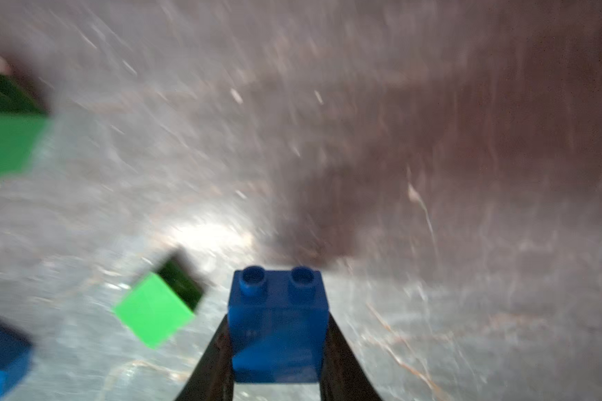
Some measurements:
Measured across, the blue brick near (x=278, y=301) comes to 3.2 centimeters.
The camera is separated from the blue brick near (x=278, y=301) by 7.6 centimeters.
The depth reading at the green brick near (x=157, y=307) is 12.6 centimeters.
